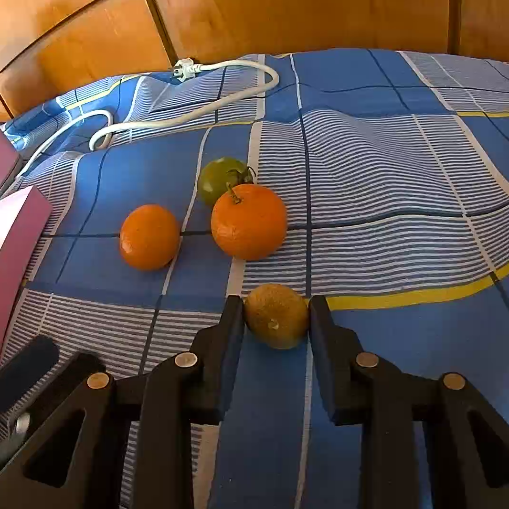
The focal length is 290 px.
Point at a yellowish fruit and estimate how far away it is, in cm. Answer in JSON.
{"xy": [275, 311], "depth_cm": 10.9}
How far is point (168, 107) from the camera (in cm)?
27.9
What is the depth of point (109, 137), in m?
0.253
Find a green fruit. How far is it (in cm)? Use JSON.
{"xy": [222, 171], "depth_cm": 16.4}
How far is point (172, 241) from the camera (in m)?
0.154
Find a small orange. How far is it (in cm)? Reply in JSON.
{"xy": [150, 233], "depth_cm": 14.7}
